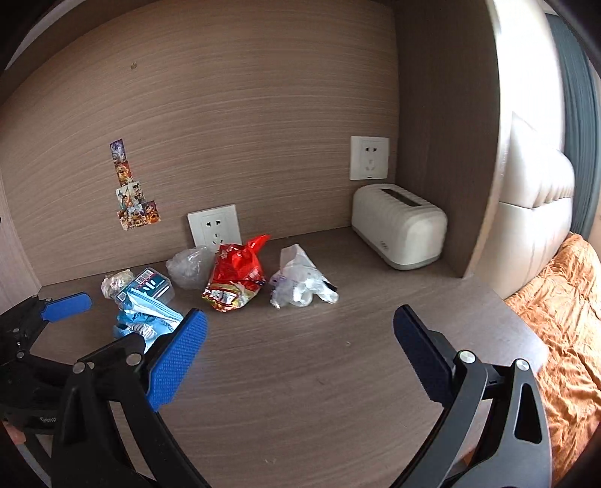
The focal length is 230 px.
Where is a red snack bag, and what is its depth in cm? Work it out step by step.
Pixel: (236, 275)
Edges: (224, 312), (252, 238)
Size in the image = sqrt((252 - 224)**2 + (312 - 238)**2) = 79 px
Actual size ~ 10.4 cm
Depth = focal length * actual size / size in the image = 230 * 10.4 / 79 = 30.3 cm
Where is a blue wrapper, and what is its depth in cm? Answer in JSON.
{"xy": [144, 319], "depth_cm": 19.0}
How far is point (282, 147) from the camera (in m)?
0.356
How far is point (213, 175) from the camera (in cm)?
34.7
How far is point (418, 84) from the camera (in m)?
0.294
